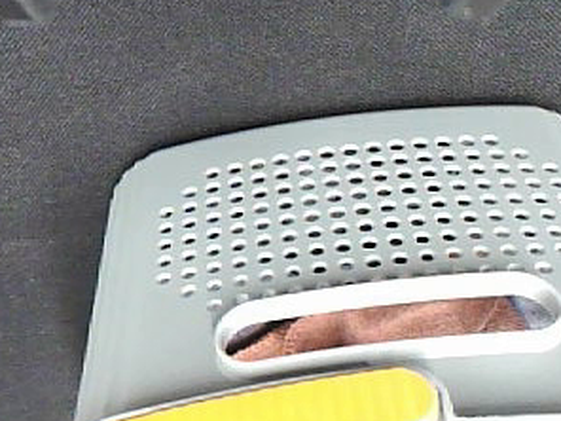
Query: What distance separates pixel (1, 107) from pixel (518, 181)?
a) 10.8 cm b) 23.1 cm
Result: b
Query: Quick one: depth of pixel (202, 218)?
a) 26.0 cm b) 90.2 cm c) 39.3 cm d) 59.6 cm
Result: c
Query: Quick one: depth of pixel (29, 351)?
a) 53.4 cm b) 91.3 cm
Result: a
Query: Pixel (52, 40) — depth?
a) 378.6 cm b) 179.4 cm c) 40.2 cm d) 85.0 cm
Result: c
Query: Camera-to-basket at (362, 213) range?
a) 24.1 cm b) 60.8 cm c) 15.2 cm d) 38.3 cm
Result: d
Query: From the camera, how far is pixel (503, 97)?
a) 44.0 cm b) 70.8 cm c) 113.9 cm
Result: a
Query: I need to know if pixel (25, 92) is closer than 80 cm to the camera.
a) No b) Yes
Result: b
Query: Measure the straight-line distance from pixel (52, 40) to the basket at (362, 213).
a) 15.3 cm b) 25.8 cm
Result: a
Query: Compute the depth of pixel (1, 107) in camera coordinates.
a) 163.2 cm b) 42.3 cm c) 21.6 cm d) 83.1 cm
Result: b
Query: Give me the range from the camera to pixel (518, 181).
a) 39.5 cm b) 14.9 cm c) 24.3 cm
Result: a
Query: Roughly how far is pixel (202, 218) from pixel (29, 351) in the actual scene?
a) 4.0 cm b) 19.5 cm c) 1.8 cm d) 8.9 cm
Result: b
